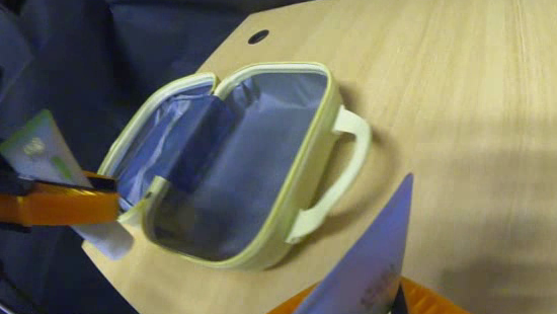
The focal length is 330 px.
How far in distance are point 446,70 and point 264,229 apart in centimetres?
31.5

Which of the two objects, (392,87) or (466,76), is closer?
(466,76)

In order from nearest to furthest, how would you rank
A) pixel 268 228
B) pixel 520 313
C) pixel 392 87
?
pixel 520 313
pixel 268 228
pixel 392 87

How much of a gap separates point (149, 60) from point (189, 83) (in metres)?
0.458

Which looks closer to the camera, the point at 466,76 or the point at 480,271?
the point at 480,271

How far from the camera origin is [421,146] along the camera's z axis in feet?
1.063

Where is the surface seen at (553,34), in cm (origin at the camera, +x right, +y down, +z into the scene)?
(36.8, -19.6, 29.9)

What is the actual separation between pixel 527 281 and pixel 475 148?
0.532ft

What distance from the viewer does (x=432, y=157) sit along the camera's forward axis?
0.309 m

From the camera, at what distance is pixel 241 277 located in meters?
0.352

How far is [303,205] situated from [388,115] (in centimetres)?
16.3

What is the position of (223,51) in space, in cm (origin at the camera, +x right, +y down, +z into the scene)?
(-13.5, -26.7, 70.3)

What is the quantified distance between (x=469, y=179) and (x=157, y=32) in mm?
915

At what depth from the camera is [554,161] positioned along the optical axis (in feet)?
0.747

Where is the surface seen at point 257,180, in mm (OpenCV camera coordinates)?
(-28, 35, 420)

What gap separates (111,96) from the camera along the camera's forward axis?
92.1 cm

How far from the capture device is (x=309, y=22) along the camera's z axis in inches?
24.34

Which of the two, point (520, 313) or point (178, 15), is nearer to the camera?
point (520, 313)

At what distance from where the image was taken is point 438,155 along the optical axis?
307 mm

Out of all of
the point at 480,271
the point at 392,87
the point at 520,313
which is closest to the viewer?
the point at 520,313

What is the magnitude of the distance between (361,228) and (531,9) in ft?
1.505

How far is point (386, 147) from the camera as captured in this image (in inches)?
13.72

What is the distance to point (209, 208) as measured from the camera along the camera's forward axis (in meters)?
0.432
